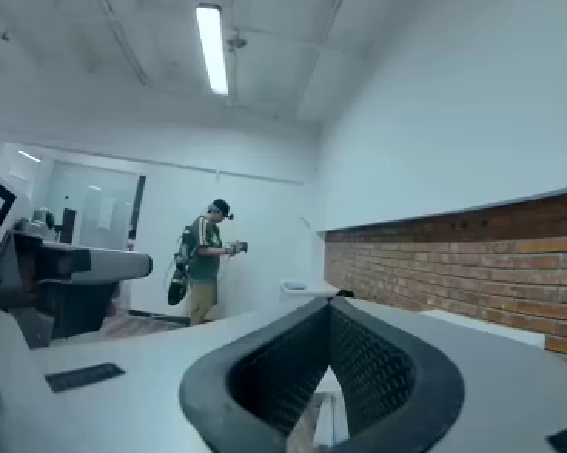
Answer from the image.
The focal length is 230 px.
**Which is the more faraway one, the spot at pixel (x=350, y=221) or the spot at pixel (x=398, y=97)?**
spot at pixel (x=350, y=221)

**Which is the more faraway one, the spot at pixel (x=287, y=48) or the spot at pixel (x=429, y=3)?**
spot at pixel (x=287, y=48)

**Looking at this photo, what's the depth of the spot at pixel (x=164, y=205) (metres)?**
3.17

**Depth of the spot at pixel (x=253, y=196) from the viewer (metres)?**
3.29

